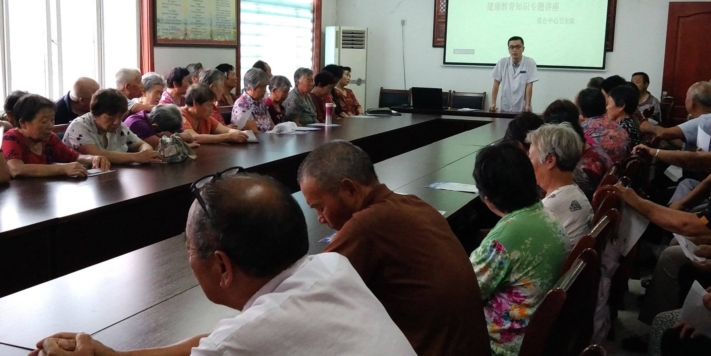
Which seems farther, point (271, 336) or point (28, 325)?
point (28, 325)

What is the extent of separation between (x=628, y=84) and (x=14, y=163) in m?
3.91

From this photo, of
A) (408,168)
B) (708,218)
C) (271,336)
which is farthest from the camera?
(408,168)

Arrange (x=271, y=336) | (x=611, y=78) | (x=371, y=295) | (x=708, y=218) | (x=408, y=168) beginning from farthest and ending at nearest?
1. (x=611, y=78)
2. (x=408, y=168)
3. (x=708, y=218)
4. (x=371, y=295)
5. (x=271, y=336)

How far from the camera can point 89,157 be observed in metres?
3.75

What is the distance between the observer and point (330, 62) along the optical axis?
10.5 metres

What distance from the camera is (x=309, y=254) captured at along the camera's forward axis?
2.10 metres

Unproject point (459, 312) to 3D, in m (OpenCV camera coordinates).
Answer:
(0.24, 0.30, 1.62)

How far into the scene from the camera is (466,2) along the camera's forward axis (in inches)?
398

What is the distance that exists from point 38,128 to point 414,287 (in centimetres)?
245

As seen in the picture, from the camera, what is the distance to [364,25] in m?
10.8

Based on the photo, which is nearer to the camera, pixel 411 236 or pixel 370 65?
pixel 411 236

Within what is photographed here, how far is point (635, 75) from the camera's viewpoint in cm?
803

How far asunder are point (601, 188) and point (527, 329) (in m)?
1.19

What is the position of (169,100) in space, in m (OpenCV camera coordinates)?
(-1.56, -0.64, 5.96)

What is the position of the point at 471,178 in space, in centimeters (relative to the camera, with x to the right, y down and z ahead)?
(62, 0, 384)

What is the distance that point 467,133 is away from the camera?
20.8 ft

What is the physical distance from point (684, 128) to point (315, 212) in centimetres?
319

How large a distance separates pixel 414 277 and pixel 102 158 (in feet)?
8.34

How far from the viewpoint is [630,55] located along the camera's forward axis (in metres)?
9.50

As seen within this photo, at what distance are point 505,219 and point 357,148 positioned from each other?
472mm

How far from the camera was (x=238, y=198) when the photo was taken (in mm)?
1086
